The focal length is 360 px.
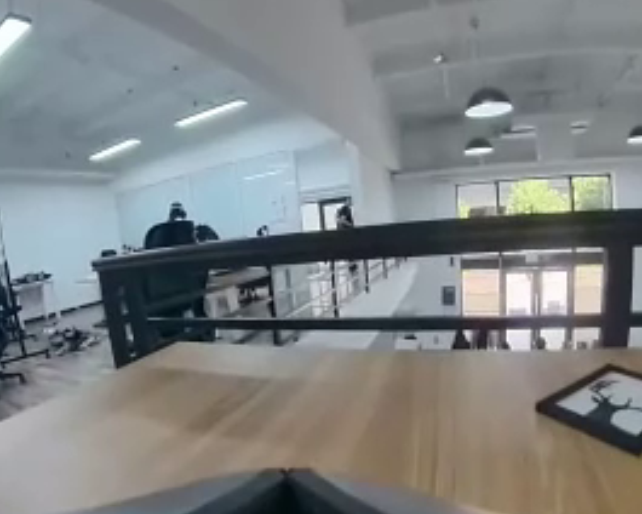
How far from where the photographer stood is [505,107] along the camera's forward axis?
11.557 feet

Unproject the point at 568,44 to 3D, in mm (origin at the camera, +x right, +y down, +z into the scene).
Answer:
(3274, -2829, 4108)

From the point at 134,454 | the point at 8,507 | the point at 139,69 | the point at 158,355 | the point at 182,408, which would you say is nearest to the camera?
the point at 8,507

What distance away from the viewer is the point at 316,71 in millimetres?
3110

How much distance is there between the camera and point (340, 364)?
0.687 meters

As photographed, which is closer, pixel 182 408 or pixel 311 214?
pixel 182 408

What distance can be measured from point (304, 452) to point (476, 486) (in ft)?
0.656

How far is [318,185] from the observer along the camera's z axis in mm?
5076

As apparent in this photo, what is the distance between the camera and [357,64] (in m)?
4.317

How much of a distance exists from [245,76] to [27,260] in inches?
187.41

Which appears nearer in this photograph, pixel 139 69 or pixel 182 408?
pixel 182 408

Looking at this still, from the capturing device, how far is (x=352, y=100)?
4051 mm

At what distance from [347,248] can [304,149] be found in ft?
14.802

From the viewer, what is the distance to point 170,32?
167.9cm

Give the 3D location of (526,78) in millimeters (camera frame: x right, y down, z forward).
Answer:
(3153, -2743, 5065)

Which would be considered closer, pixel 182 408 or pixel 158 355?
pixel 182 408

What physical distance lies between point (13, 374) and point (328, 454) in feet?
11.806

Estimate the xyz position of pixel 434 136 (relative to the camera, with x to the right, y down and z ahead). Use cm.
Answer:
(185.8, -195.9, 582.2)

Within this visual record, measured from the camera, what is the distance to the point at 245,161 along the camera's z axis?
5.223m

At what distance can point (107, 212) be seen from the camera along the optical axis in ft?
19.123

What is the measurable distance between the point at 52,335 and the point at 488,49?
6704mm

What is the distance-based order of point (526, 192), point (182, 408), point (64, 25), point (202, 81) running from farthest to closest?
point (526, 192)
point (202, 81)
point (64, 25)
point (182, 408)

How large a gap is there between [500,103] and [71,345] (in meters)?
5.257
